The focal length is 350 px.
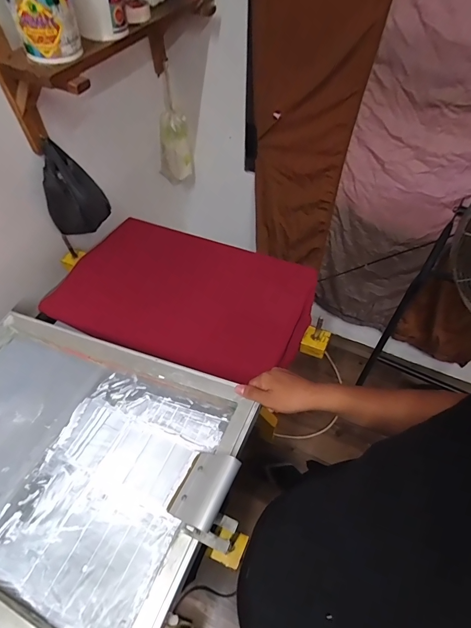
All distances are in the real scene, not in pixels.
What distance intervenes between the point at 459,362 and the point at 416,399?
4.513 ft

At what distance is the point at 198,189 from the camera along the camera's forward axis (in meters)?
1.519

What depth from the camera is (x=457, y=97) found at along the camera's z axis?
3.132ft

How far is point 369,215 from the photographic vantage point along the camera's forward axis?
4.084ft

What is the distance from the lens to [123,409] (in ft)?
2.148

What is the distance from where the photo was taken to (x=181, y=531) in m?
0.475

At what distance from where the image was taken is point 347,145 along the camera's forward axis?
3.757ft

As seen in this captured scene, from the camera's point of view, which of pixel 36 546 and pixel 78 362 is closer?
pixel 36 546

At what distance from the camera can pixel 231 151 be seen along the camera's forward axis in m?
1.347

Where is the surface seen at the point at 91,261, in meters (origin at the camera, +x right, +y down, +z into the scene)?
(-0.391, -0.134, 0.981)

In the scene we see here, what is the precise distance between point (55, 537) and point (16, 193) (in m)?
0.892

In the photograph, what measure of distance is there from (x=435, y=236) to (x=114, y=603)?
133.9 cm

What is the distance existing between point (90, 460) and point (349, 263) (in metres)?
1.183

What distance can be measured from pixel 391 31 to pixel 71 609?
1.230 m

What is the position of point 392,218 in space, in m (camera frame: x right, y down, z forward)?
(0.532, -0.313, 1.215)

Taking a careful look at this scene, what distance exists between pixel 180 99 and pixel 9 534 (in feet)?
4.284

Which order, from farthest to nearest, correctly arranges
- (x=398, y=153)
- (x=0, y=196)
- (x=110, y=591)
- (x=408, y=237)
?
(x=408, y=237), (x=398, y=153), (x=0, y=196), (x=110, y=591)

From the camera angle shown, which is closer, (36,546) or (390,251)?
(36,546)

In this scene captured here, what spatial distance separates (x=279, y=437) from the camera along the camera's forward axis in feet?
4.962

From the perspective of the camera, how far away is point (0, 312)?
1.030 m

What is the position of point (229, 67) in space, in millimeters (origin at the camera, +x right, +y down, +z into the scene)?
(-16, -708, 1108)

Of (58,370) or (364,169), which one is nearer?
(58,370)

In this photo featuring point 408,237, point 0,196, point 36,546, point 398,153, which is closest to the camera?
point 36,546
